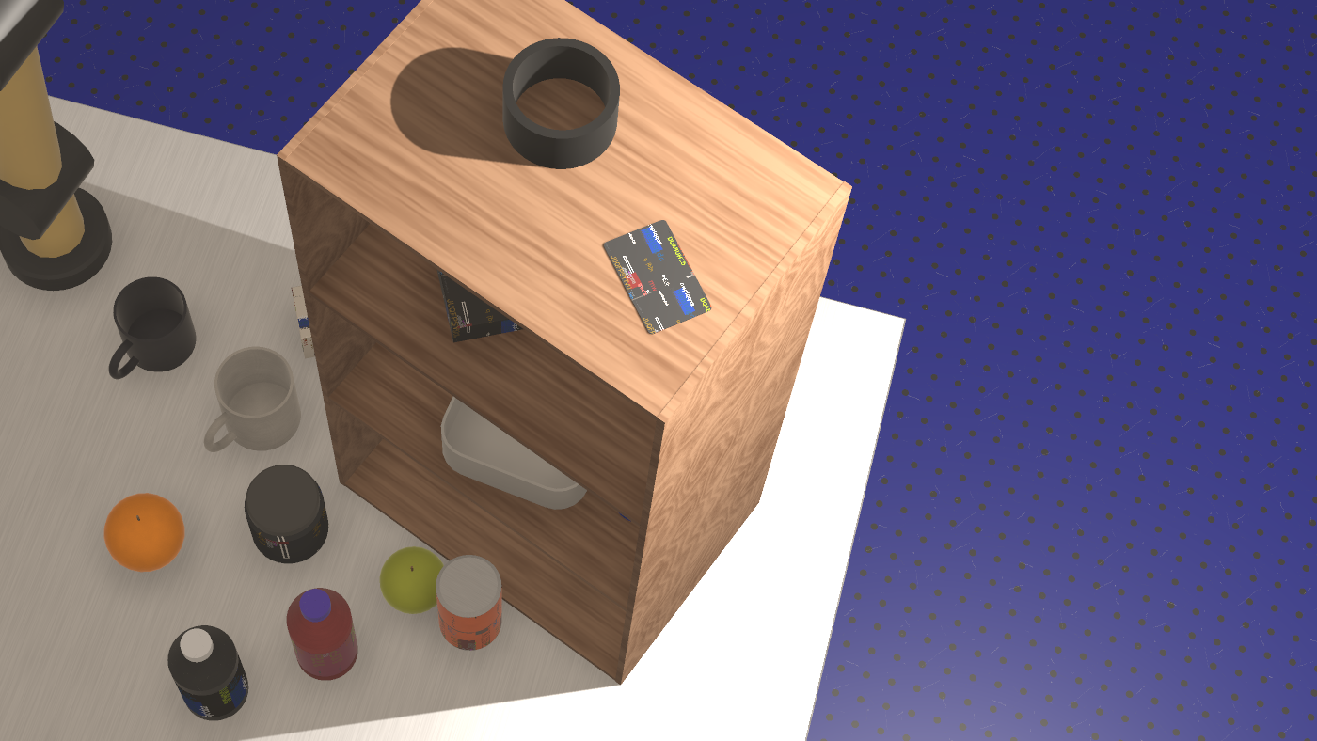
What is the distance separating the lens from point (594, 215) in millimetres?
1732

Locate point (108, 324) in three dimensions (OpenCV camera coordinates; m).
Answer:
(-0.607, -0.050, 2.445)

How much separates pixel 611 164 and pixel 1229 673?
170.2 centimetres

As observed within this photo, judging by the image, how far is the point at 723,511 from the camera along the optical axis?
221.1 cm

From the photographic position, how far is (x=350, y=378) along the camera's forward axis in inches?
85.56

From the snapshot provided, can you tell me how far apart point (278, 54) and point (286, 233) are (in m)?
0.993

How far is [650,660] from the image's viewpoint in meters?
2.327

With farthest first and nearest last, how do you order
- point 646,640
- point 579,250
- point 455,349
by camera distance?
point 646,640, point 455,349, point 579,250

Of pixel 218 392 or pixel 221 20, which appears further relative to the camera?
pixel 221 20

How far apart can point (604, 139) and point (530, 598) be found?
74.1cm

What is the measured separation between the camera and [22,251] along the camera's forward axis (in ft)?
7.991

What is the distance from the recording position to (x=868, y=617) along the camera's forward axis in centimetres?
311.1

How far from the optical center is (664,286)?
1.710 meters

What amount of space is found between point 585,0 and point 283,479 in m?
1.428

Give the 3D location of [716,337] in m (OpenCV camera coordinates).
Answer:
(0.044, -0.026, 1.696)

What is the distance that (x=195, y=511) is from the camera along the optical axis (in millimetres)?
2363

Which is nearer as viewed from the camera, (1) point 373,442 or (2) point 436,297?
(2) point 436,297
